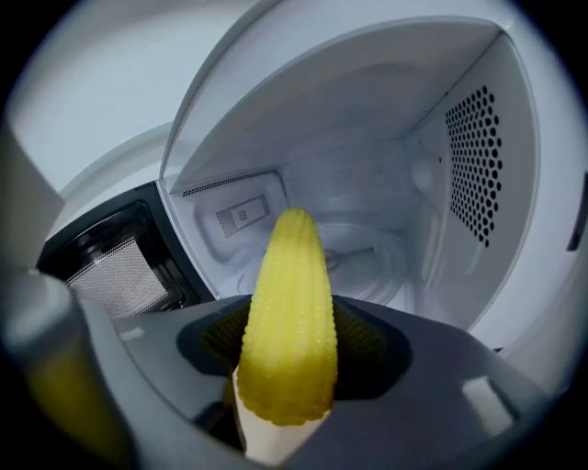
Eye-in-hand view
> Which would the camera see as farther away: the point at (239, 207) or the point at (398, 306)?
The point at (239, 207).
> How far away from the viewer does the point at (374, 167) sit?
238 mm.
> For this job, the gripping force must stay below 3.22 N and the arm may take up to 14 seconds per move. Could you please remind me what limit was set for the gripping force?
Below 3.22 N
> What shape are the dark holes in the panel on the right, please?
Round
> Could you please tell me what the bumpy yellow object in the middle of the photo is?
It is a corn cob.
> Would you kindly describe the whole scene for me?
A gripper with dark grey fingers holds a yellow corn cob in front of an open microwave. The microwave's inside is pale and mostly empty, with a clear turntable at the bottom and a group of dark holes on the right wall. Part of a black panel with a mesh window can be seen on the left.
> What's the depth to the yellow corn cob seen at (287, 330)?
62 mm.
